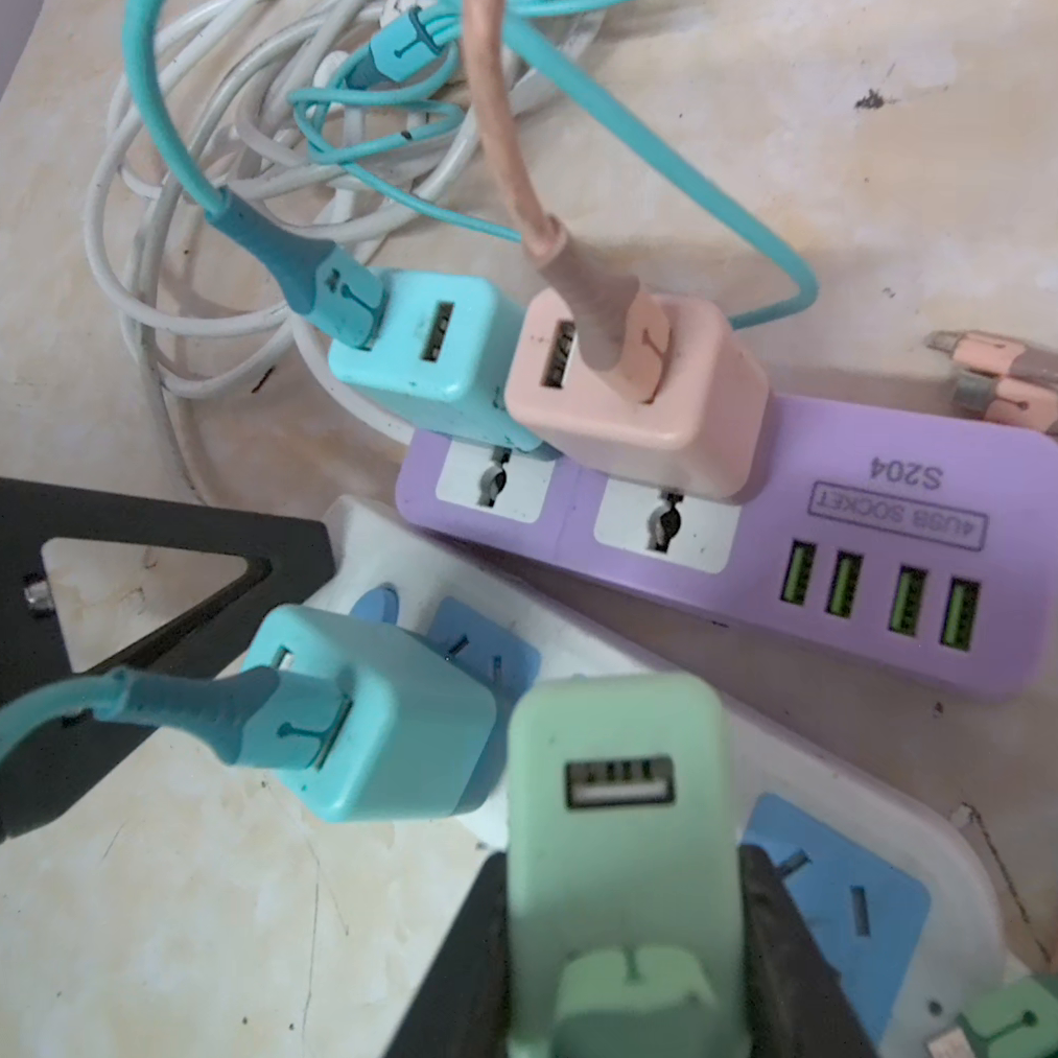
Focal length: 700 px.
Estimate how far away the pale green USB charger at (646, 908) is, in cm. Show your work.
True span ~ 2.5 cm
Edge pixels: (509, 909), (741, 908)
Span in the image = sqrt((741 - 509)**2 + (909 - 908)**2) = 232 px
Depth = focal length * true span / span in the image = 700 * 2.5 / 232 = 7.5 cm
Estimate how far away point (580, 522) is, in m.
0.17
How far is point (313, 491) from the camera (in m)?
0.25
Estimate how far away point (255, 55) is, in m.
0.29
